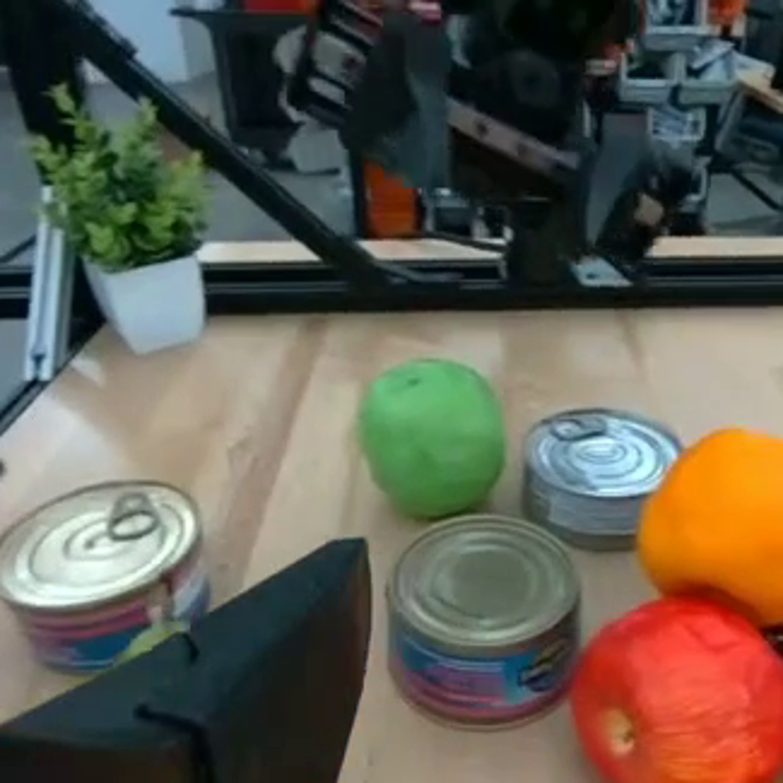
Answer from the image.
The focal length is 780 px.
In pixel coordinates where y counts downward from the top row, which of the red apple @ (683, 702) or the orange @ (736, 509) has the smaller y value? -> the orange
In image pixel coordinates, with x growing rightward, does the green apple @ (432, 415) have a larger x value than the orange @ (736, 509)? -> no
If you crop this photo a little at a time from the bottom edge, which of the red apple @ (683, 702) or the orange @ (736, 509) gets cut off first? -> the red apple
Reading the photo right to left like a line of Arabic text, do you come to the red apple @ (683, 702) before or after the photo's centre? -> before
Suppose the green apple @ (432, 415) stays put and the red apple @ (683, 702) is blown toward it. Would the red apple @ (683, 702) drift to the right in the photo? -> no
